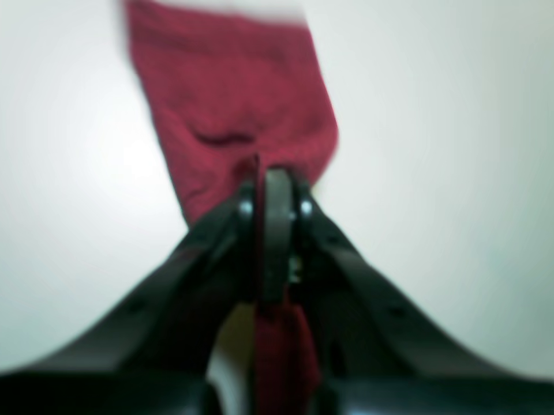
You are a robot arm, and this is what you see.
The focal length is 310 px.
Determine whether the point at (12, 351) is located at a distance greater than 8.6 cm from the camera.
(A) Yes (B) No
(A)
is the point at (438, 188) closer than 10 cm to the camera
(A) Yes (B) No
(B)
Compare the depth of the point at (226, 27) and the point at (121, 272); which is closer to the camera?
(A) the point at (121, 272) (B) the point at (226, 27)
(A)
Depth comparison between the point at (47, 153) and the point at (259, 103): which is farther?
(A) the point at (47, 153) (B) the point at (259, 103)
(B)
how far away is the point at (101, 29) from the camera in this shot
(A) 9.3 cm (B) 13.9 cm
(B)
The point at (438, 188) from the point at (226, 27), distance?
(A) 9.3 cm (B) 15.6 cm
(B)
